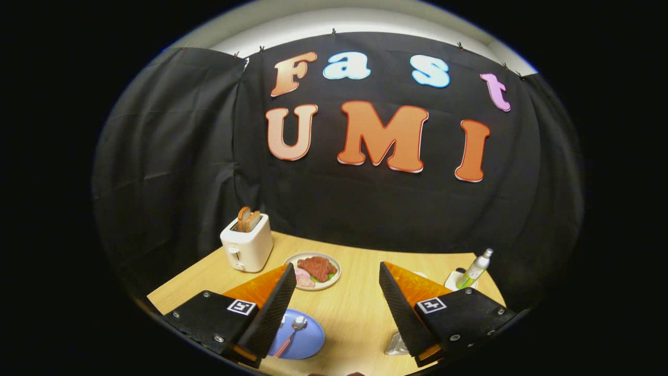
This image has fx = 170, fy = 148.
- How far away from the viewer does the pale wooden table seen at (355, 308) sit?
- The pale wooden table seen at (355, 308) sits about 0.373 meters away.
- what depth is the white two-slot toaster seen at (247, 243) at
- Maybe 0.425 meters.
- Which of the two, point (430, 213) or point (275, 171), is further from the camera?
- The more distant is point (275, 171).
